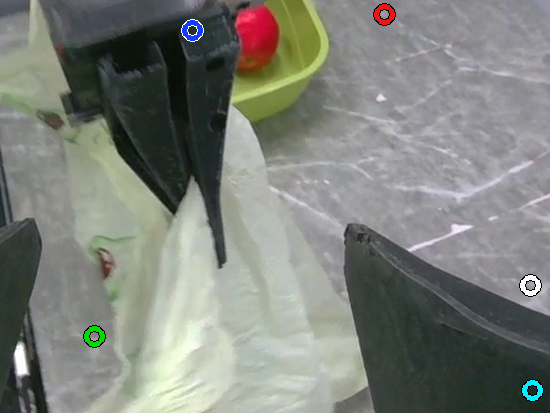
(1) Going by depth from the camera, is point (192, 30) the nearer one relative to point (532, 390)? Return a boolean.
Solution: false
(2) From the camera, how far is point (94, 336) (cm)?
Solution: 48.3
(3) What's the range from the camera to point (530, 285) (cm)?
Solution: 53.6
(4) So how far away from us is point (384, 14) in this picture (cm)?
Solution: 71.3
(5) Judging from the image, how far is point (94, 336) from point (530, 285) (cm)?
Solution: 40.6
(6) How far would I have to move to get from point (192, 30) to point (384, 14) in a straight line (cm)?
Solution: 59.3
